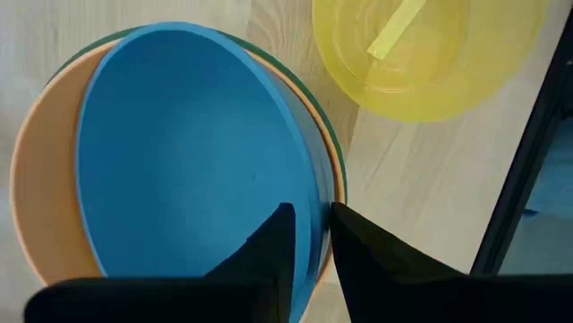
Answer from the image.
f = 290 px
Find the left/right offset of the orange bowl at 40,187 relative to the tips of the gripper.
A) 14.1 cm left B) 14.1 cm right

A

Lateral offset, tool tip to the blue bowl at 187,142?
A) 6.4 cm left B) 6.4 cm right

A

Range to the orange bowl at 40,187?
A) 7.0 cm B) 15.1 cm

B

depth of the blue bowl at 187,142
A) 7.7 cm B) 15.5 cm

B

